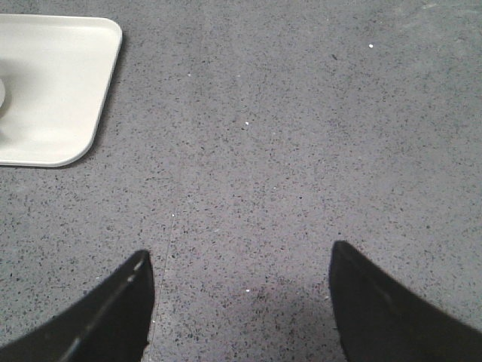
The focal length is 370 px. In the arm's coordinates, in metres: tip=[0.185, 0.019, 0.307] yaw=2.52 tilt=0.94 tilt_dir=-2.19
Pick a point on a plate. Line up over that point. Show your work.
Plate: pixel (57, 59)
Spot straight below the gripper: (251, 358)
Gap right in the image ≈ -0.221 m
Gap up in the image ≈ 0.322 m
Image right, in the arm's axes = (cos(yaw), sin(yaw)) = (cos(2.52), sin(2.52)) = (-0.813, 0.582)
Image up, in the arm's axes = (-sin(yaw), cos(yaw)) = (-0.582, -0.813)
Move = gap right × image right + gap up × image up = -0.221 × (-0.813, 0.582) + 0.322 × (-0.582, -0.813) = (-0.008, -0.390) m
Goal = tip + move = (0.185, 0.019) + (-0.008, -0.390) = (0.177, -0.371) m
Length of the move = √((-0.008)² + (-0.390)²) = 0.390 m
Lined up already (within 0.02 m)? 0.390 ≥ 0.02, so no
